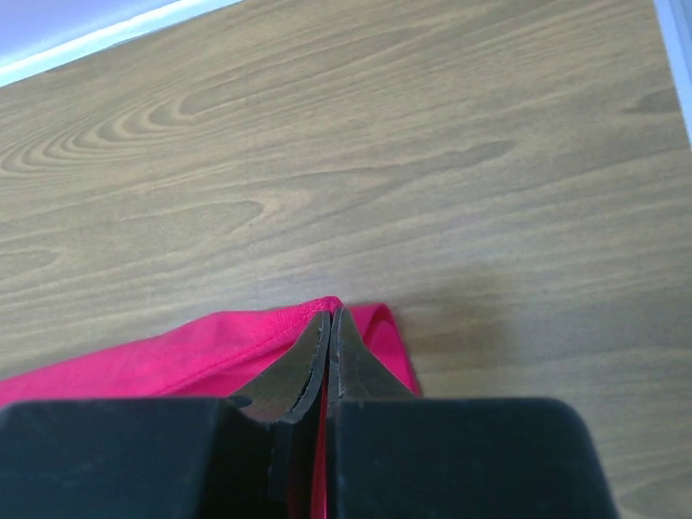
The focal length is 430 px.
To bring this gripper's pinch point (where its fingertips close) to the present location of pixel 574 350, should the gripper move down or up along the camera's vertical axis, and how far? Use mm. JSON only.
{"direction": "down", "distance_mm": 20}

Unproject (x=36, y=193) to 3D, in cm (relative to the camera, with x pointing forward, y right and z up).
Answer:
(29.2, -21.5, 4.8)

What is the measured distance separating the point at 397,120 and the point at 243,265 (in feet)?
0.375

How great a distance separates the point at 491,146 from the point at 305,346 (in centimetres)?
15.1

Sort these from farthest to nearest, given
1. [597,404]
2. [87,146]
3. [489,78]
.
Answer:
[87,146] > [489,78] > [597,404]

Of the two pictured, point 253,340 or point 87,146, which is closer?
point 253,340

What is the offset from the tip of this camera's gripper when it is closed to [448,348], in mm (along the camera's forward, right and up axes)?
(53, 53, -22)

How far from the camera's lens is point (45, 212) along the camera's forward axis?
28.7 centimetres

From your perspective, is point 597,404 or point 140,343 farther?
point 140,343

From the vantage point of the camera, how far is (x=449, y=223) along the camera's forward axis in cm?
21.0

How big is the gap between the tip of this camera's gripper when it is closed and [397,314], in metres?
0.069

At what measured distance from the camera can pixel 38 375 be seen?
265 mm

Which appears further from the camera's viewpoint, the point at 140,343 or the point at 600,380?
the point at 140,343

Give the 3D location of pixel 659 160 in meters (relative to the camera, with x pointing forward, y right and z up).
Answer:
(0.188, 0.138, 0.045)

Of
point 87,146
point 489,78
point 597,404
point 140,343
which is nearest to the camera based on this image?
point 597,404

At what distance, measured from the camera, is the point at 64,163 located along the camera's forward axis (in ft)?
0.944

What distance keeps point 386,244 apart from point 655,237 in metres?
0.119

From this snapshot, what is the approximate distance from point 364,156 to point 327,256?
0.187ft

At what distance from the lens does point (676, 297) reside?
179 mm

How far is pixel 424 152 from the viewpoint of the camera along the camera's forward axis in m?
0.218

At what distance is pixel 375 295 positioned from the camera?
216mm

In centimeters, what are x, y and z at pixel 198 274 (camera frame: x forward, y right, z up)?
(24.6, -8.6, -0.7)

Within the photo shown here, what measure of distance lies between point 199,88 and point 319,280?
5.75 inches

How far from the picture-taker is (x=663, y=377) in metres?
0.177

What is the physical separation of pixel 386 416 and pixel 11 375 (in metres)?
0.336

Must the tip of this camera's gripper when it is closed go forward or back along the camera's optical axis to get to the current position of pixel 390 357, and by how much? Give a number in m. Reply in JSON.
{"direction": "forward", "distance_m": 0.057}

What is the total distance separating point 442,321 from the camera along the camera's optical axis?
0.672 ft
